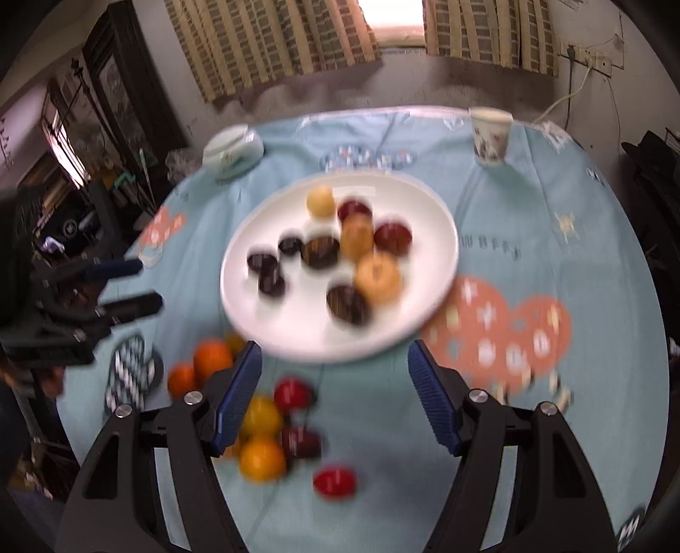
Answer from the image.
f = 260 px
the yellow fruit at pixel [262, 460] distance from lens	6 inches.
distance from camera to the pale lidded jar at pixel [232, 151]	17 inches.
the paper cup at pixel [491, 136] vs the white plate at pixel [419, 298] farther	The paper cup.
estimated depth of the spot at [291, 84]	36 inches.
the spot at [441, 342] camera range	8 inches.
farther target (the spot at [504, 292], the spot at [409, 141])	The spot at [409, 141].
